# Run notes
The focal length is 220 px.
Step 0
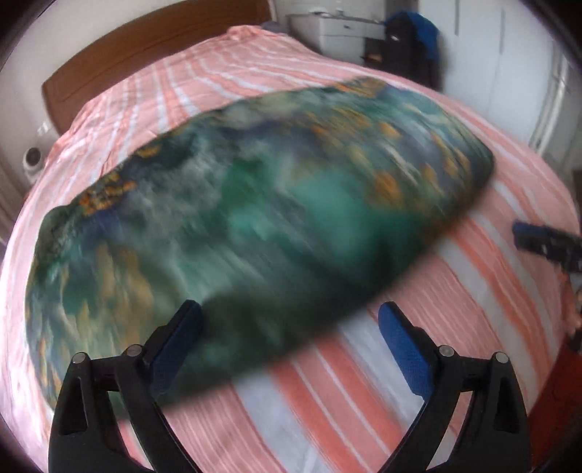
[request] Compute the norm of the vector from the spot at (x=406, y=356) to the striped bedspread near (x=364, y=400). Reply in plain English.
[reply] 0.058 m or so.
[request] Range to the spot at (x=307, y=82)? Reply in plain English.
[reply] About 0.508 m.
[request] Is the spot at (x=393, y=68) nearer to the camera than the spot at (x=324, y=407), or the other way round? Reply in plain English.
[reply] Closer: the spot at (x=324, y=407)
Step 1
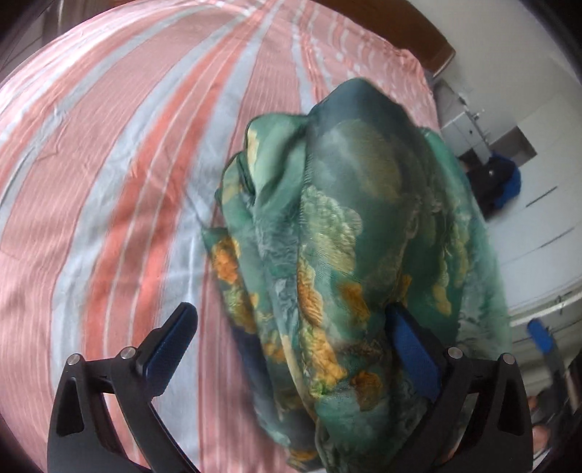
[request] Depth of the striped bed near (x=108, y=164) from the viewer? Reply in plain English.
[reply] It's 0.144 m away.
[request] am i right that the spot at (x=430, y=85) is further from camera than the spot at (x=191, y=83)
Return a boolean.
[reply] true
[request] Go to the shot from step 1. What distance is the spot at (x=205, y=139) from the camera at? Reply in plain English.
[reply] Approximately 0.188 m.
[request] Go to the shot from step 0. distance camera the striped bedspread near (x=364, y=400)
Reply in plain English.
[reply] Approximately 0.110 m.
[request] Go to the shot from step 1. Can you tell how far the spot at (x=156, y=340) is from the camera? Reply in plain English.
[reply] The camera is 0.071 m from the spot at (x=156, y=340).
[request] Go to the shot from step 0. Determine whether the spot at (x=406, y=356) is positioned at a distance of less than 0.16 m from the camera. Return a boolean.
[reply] true
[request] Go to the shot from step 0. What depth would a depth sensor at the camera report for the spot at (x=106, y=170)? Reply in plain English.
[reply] The spot at (x=106, y=170) sits about 0.376 m away.
